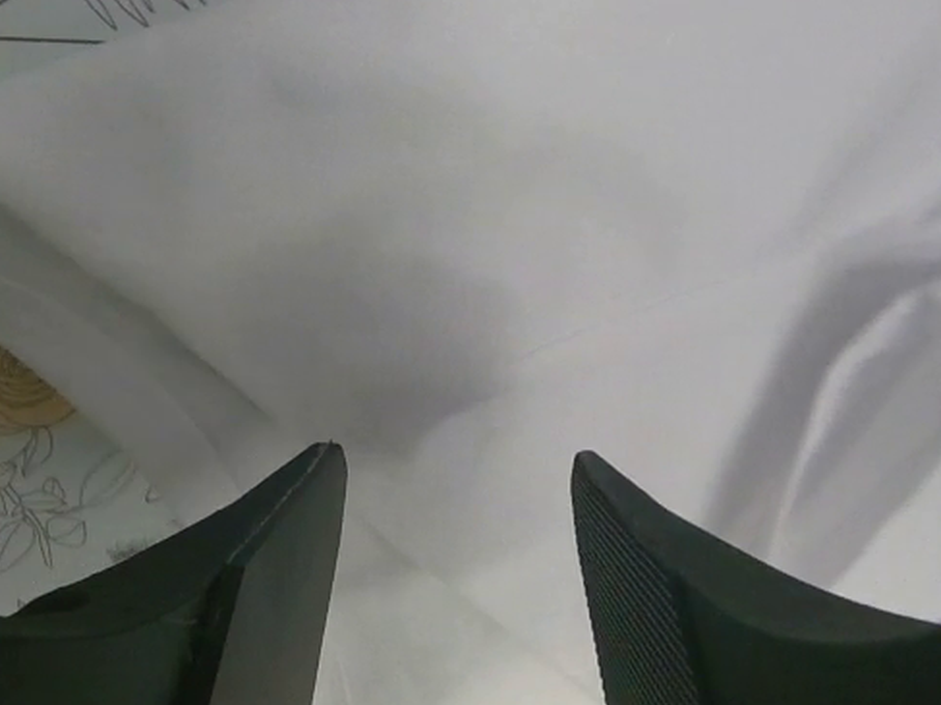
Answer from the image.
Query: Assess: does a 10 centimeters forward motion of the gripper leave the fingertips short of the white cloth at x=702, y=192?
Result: nope
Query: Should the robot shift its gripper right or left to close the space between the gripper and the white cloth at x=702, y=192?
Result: right
